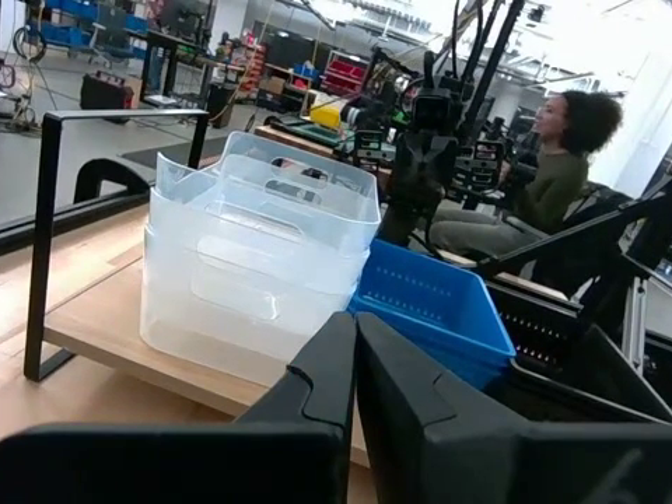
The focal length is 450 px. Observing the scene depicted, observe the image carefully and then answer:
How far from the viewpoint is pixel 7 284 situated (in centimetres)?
37.6

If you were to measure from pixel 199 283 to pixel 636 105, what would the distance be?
15.939 ft

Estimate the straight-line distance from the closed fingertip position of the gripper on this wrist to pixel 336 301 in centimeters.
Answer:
17.3

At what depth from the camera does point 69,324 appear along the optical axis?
0.957 feet

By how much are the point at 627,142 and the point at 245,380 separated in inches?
188.30

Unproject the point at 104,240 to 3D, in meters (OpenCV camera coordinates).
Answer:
(-0.265, -0.014, 0.506)

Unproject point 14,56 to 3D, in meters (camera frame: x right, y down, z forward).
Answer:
(-2.805, -1.705, 3.825)

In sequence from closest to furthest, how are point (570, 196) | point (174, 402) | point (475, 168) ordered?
point (174, 402)
point (475, 168)
point (570, 196)

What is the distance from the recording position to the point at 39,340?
0.939ft

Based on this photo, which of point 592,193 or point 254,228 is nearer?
point 254,228

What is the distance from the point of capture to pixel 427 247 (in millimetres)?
750

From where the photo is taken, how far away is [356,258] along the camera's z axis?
27.6 centimetres

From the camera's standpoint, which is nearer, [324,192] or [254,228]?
[254,228]

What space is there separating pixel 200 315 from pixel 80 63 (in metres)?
5.93

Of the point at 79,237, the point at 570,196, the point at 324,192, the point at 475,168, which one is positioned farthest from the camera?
the point at 570,196

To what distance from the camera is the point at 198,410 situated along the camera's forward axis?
32.1 cm

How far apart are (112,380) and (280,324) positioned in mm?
138

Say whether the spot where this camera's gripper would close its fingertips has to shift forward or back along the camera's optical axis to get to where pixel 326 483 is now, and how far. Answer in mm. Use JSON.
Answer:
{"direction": "back", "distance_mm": 75}

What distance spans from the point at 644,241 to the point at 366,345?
0.74 m

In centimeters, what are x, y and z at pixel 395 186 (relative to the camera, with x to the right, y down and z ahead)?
(9.3, -10.3, 72.4)

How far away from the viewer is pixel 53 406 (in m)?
0.28

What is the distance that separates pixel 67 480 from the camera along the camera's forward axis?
0.109 ft

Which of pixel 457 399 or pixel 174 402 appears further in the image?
pixel 174 402

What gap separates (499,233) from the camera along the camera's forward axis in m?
1.75

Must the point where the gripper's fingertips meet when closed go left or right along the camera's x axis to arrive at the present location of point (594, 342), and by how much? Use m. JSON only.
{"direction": "right", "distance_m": 0.367}

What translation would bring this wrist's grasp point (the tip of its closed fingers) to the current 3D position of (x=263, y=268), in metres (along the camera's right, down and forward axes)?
(-0.050, -0.010, 0.166)

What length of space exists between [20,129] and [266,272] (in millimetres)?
4065
